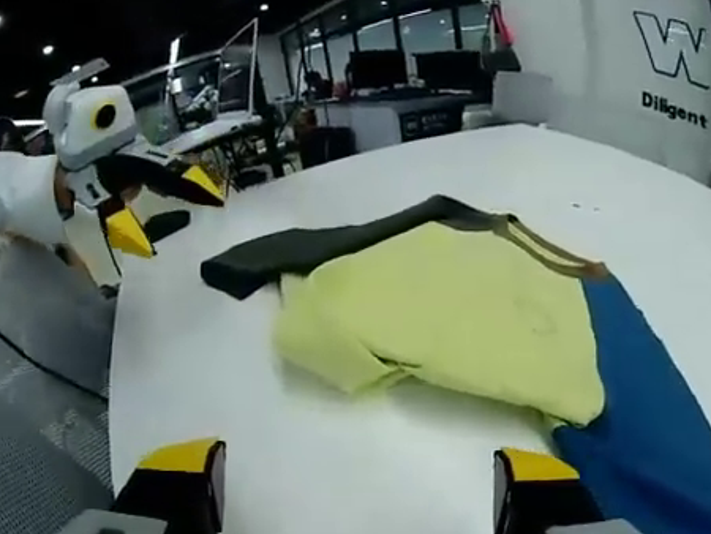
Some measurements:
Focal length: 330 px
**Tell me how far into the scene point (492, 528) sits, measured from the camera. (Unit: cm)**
The depth is 11.4 cm.

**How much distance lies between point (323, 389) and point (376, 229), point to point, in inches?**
Around 8.1 in, point to point.

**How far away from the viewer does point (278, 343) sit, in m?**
0.202 m from the camera.

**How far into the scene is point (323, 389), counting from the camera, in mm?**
About 204 mm.

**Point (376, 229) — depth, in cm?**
Roughly 36.6 cm.

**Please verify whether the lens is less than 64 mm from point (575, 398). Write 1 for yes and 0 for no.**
0

